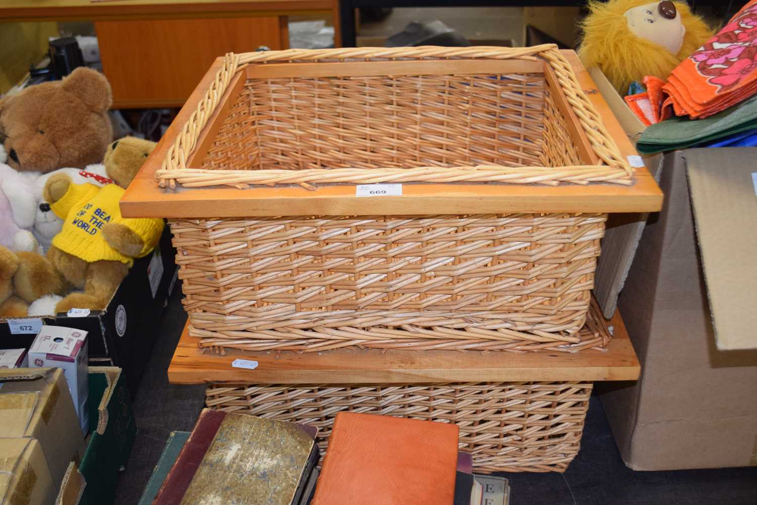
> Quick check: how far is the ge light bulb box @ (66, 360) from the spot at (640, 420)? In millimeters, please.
Around 607 millimetres.
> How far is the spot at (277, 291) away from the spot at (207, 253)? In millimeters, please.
Around 74 millimetres.
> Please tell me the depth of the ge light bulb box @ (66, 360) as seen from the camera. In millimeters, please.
Around 1002 millimetres.
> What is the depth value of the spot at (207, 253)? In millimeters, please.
Around 854 millimetres.
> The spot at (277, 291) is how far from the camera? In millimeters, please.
Around 880 millimetres.
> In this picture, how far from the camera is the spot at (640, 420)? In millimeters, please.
Around 980 millimetres.
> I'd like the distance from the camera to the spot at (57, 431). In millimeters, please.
Around 920 millimetres.
